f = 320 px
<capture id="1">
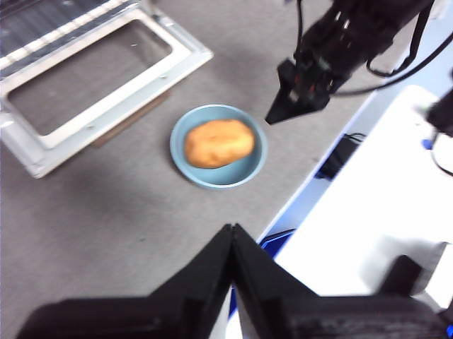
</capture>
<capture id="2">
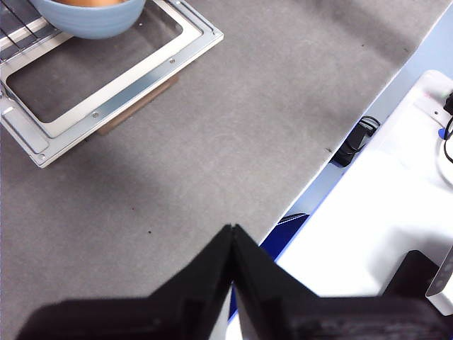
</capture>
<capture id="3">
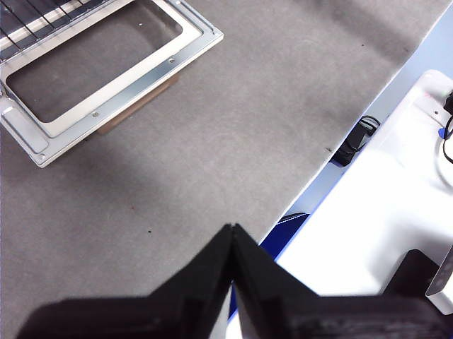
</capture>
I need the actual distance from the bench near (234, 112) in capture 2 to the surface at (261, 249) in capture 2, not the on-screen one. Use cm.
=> Approximately 37.6 centimetres.
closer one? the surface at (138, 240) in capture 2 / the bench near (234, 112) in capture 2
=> The surface at (138, 240) in capture 2, by the look of it.
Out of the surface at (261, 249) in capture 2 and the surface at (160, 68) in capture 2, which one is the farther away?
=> The surface at (160, 68) in capture 2 lies farther out.
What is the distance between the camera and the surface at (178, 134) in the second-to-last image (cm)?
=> 44.3 centimetres from the camera.
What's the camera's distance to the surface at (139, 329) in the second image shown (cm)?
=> 5.2 centimetres or so.
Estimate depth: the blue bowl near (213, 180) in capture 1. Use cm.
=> I'd say 44.2 centimetres.
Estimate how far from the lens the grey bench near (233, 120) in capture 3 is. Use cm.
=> Somewhere near 46.1 centimetres.
